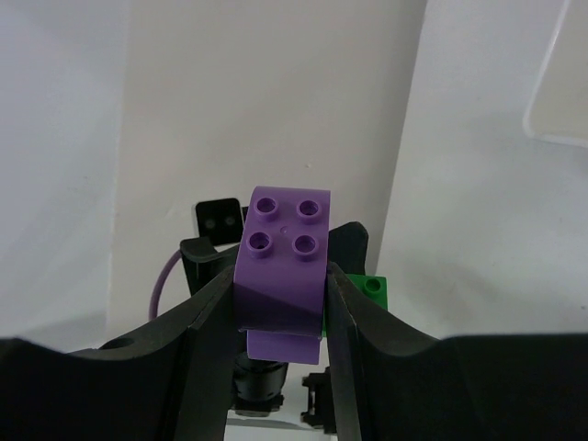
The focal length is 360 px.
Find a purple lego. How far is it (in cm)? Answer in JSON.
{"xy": [280, 270], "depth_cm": 12.4}
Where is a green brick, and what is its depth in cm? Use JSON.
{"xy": [372, 285], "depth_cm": 14.7}
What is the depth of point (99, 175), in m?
0.756
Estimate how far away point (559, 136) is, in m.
0.197
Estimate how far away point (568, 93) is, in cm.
21.8
